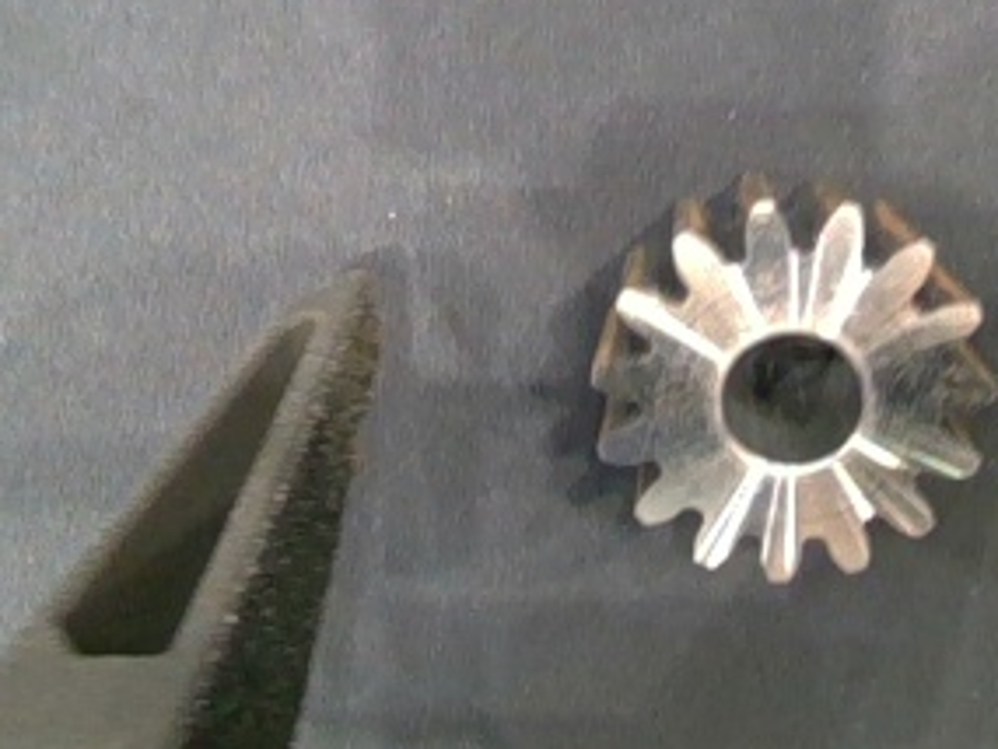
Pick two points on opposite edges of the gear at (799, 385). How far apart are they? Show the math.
Actual size: about 4.1 cm
Endpoints: (598, 343), (962, 419)
Apparent size = sqrt((962 - 598)^2 + (419 - 343)^2) = 372 px
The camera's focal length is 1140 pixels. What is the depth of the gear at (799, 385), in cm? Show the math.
Distance from the camera = focal length * actual size / apparent size = 1140 * 4.1 / 372 = 12.6 cm
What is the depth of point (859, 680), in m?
0.15
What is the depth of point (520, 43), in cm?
13.3
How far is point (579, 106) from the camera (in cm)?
13.4
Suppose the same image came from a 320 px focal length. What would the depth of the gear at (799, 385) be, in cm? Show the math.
Distance from the camera = focal length * actual size / apparent size = 320 * 4.1 / 372 = 3.5 cm
